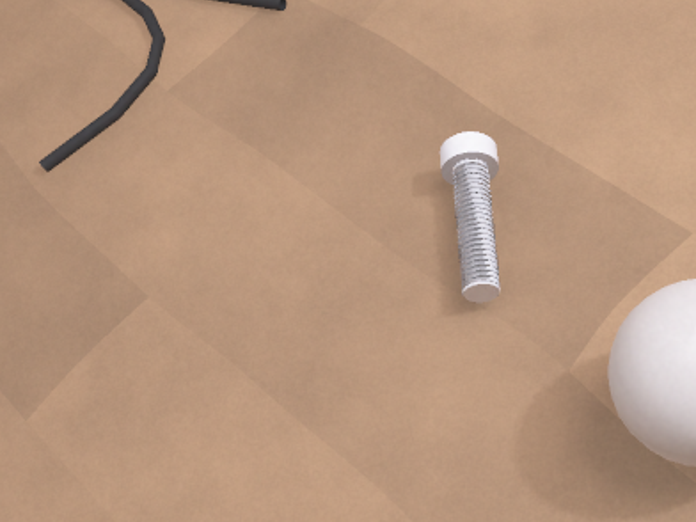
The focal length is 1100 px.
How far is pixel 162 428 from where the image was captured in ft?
0.967

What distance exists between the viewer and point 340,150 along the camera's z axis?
326 mm

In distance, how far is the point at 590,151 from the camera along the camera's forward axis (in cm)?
29.8

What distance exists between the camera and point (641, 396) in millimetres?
222

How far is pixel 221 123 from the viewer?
0.347 m

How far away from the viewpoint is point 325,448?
27.6 centimetres
